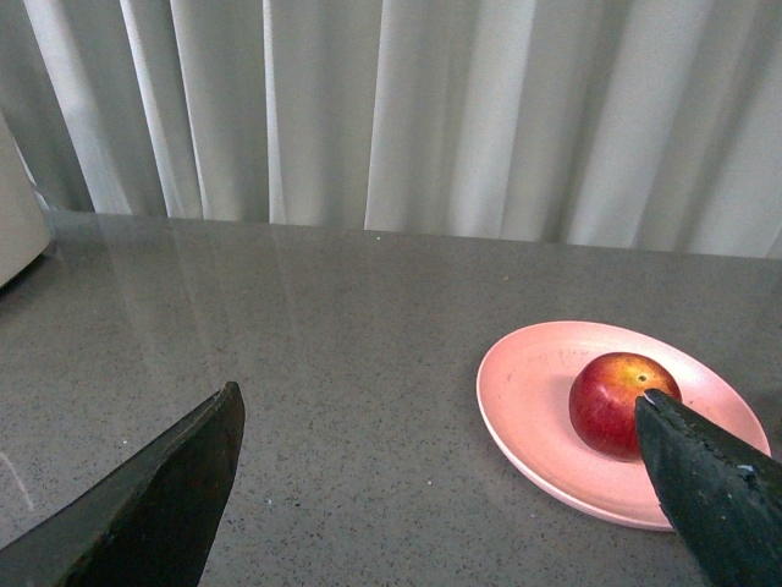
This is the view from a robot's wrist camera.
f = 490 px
With the least rotation, the arm should get the apple off the edge of the image. Should the camera yaw left or right?
a: left
b: right

a

Would you disagree or agree with calling it a mistake to say the apple is left of the gripper from the camera's view?
a: disagree
b: agree

b

